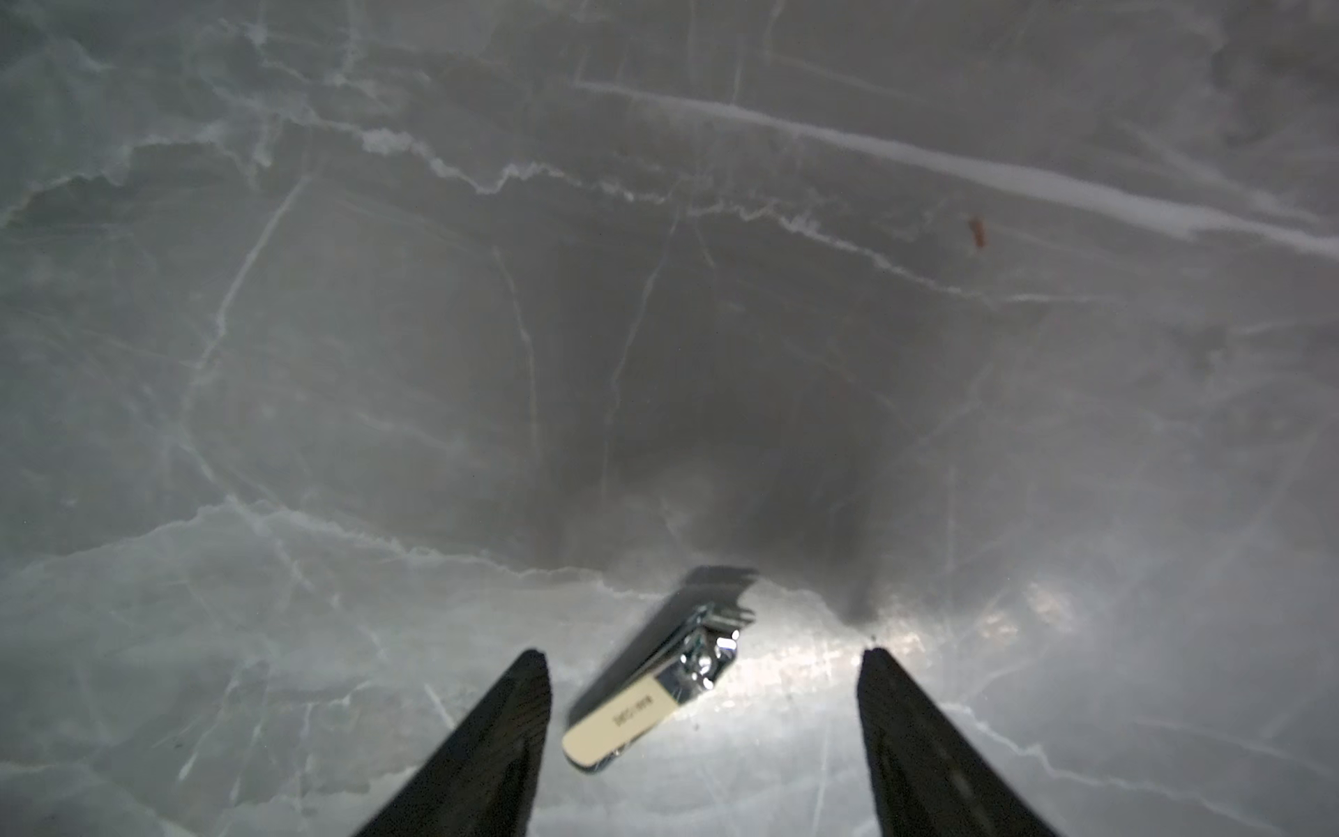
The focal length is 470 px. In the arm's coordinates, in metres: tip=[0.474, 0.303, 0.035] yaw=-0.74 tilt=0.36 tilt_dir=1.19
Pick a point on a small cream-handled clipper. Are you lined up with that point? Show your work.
Small cream-handled clipper: at (655, 695)
Where the gripper would land: (692, 627)
Gap right in the image ≈ -0.008 m
Gap up in the image ≈ -0.017 m
Image right, in the arm's axes = (cos(yaw), sin(yaw)) = (cos(-0.74), sin(-0.74)) = (0.738, -0.674)
Image up, in the arm's axes = (-sin(yaw), cos(yaw)) = (0.674, 0.738)
Move = gap right · image right + gap up · image up = -0.008 · (0.738, -0.674) + (-0.017) · (0.674, 0.738) = (-0.017, -0.007) m
Target = tip + move = (0.474, 0.303) + (-0.017, -0.007) = (0.457, 0.296) m
Distance to move = √((-0.017)² + (-0.007)²) = 0.018 m
Lined up (within 0.02 m)? 0.018 < 0.02, so yes
